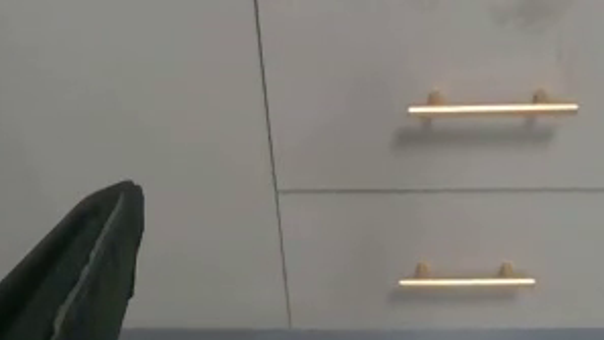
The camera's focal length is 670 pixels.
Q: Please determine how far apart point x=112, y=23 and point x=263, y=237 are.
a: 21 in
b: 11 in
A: b
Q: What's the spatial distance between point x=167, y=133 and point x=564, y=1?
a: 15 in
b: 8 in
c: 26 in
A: a
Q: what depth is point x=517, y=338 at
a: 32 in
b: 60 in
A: a
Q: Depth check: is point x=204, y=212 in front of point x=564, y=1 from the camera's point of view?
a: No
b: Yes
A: a
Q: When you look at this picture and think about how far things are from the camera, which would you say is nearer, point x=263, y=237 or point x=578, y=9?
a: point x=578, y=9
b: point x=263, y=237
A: a
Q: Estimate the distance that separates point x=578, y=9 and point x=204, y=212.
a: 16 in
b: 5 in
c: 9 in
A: a
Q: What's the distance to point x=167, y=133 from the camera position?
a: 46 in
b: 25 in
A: b
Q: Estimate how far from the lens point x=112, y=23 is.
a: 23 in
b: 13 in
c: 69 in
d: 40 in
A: a
